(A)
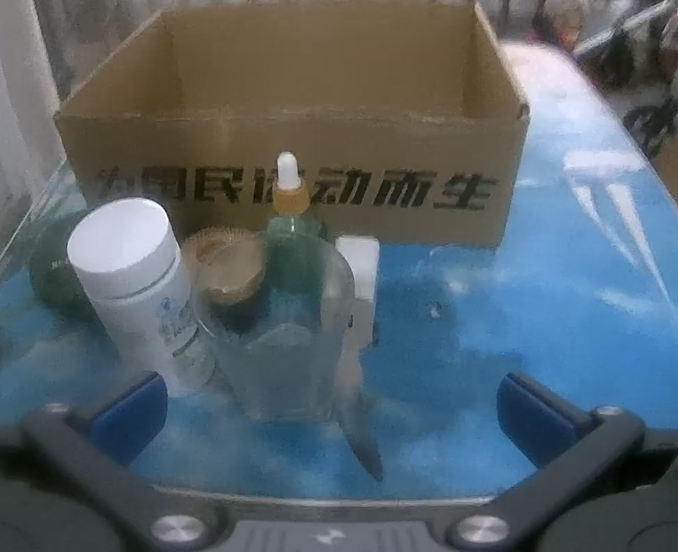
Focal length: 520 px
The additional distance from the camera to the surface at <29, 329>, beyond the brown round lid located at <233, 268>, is 0.05 m.
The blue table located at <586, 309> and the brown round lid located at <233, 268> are 0.23 m apart.
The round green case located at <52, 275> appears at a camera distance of 0.29 m.
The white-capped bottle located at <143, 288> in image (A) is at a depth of 0.23 m.
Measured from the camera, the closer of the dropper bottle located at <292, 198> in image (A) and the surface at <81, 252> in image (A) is the surface at <81, 252> in image (A).
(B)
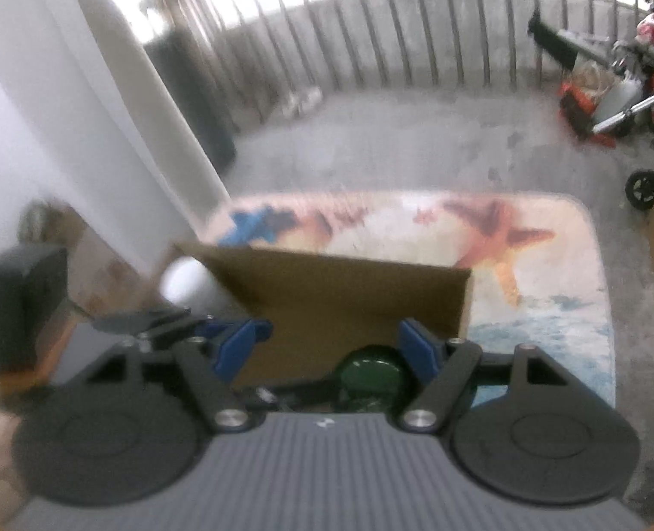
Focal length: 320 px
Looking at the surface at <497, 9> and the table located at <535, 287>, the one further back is the surface at <497, 9>.
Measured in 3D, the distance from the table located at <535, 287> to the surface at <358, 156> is 1.16 m.
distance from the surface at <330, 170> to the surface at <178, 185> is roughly 0.63 m
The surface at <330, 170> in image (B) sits 1.34 m from the camera.
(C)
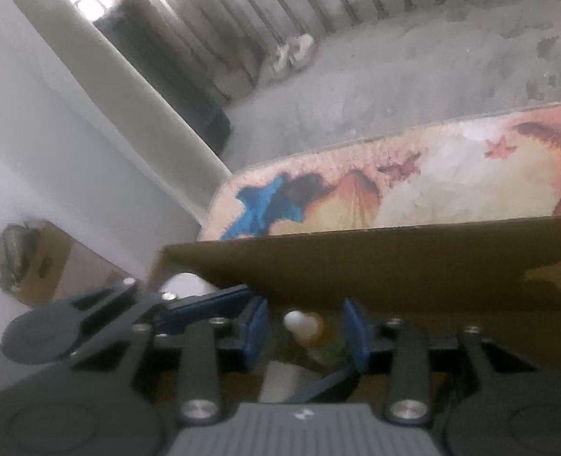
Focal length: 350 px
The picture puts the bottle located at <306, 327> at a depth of 0.20 m.
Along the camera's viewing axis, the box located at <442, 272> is 0.19 m out.
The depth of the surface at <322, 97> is 1.39 m.
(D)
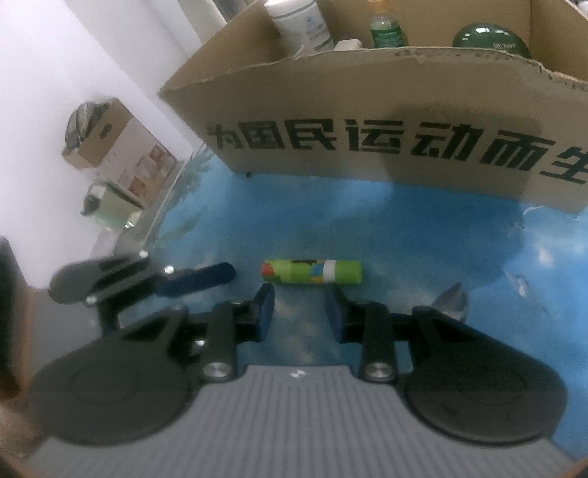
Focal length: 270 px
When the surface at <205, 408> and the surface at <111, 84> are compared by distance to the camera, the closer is the surface at <205, 408>.
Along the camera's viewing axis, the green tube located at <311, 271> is 0.17 m out.
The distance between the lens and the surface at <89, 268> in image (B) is 1.09 m.
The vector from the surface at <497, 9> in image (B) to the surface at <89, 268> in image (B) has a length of 2.26 m.
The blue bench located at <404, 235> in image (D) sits 0.17 m from the camera.
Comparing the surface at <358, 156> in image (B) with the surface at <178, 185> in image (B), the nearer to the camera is the surface at <178, 185> in image (B).
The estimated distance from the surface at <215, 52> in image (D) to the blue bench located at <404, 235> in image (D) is 0.23 m.
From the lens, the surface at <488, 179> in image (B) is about 1.06 m away.
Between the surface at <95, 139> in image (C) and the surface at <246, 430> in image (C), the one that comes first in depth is the surface at <246, 430> in image (C).
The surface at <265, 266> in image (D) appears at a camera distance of 0.19 m.
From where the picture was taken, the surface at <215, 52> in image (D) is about 0.21 m away.
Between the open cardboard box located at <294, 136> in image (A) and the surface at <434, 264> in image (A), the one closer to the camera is the open cardboard box located at <294, 136> in image (A).
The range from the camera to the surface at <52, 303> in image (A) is 0.30 m.
